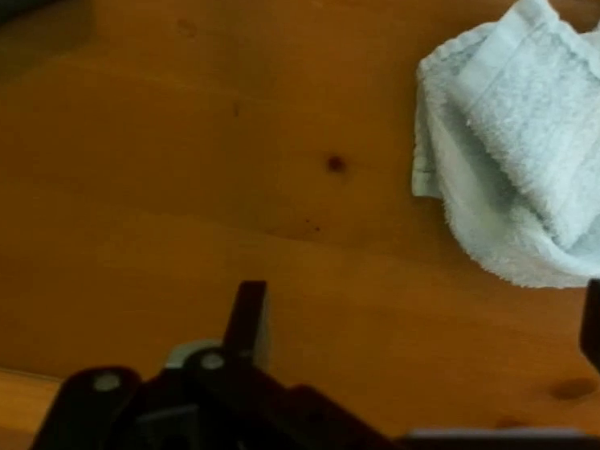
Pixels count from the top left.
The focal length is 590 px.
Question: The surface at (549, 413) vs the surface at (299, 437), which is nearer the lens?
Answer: the surface at (299, 437)

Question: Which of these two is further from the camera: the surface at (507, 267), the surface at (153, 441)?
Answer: the surface at (507, 267)

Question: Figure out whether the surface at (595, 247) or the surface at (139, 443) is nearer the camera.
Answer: the surface at (139, 443)

